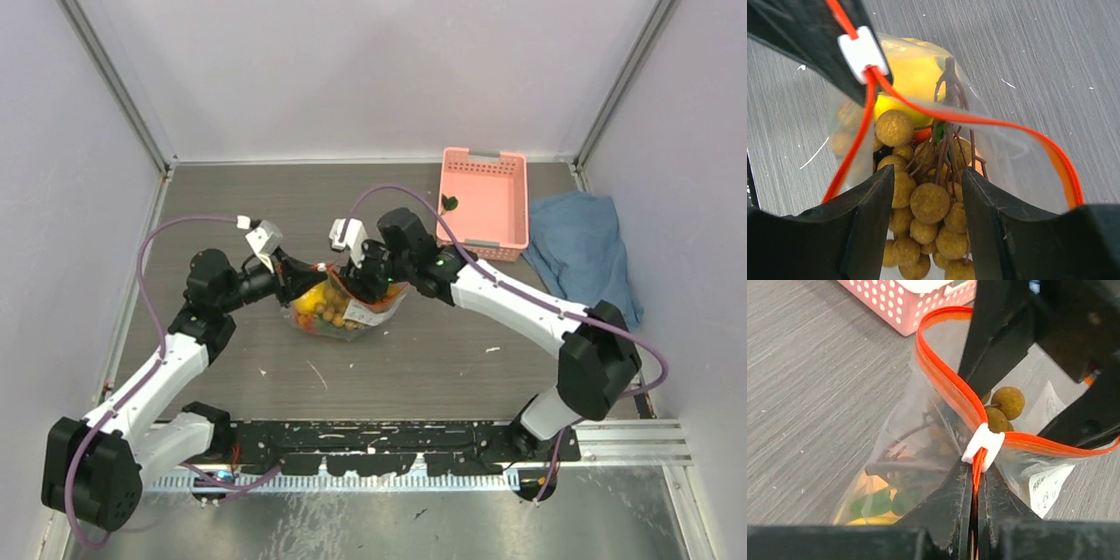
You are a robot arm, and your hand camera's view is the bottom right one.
distance camera the zipper at (946, 375)
(a) 48.2 centimetres (b) 15.6 centimetres (c) 33.1 centimetres (d) 22.8 centimetres
(b) 15.6 centimetres
distance camera point (797, 519)
(a) 34.3 centimetres (b) 157.7 centimetres (c) 73.5 centimetres
(a) 34.3 centimetres
distance camera point (987, 455)
(a) 24.1 centimetres (b) 12.1 centimetres
(b) 12.1 centimetres
